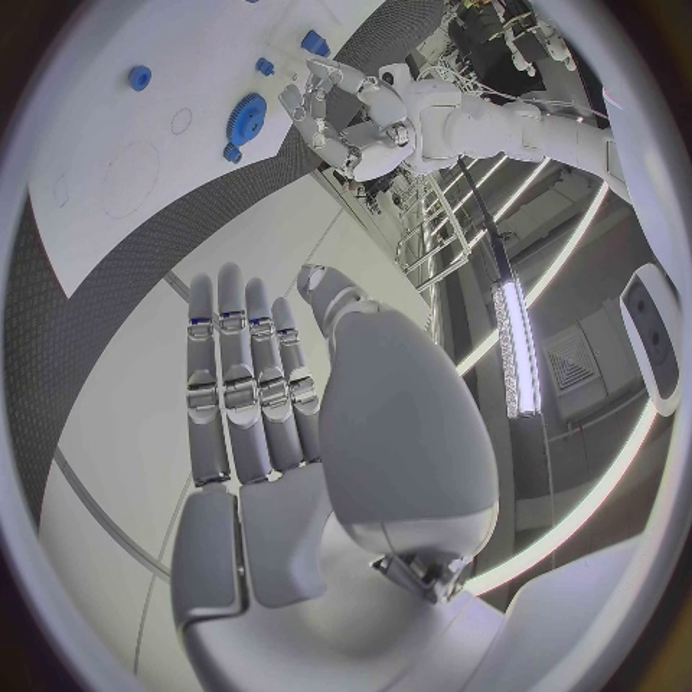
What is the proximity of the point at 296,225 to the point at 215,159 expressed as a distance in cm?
82.5

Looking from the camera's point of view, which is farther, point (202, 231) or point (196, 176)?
point (202, 231)

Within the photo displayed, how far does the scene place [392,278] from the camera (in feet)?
3.767

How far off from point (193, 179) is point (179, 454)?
1.022 m

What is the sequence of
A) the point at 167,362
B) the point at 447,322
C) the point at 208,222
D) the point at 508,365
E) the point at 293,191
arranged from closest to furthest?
1. the point at 208,222
2. the point at 508,365
3. the point at 167,362
4. the point at 293,191
5. the point at 447,322

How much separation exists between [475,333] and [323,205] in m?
1.831

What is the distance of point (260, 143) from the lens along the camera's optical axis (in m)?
0.232

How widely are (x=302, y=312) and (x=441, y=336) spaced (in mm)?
1798

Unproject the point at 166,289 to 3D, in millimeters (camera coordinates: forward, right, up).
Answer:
(607, -718, 187)

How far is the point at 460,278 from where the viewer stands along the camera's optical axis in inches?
85.24

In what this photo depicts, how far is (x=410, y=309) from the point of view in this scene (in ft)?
3.937

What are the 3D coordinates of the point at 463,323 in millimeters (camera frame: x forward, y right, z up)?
(1952, 1422, 196)

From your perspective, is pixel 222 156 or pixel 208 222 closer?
pixel 222 156

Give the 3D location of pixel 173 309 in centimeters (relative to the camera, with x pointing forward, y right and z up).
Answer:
(64.2, -70.0, 12.2)

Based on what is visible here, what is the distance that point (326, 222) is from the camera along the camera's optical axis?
3.327 feet

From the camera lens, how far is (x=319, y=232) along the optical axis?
1.001m

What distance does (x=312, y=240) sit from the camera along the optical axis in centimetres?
98.7

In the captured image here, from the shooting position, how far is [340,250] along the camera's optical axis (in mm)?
1035

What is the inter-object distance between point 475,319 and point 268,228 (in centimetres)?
211.7

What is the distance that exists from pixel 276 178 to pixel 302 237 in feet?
1.890

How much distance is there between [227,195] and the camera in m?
0.266

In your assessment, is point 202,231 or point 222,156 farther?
point 202,231

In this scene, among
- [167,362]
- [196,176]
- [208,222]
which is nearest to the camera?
[196,176]
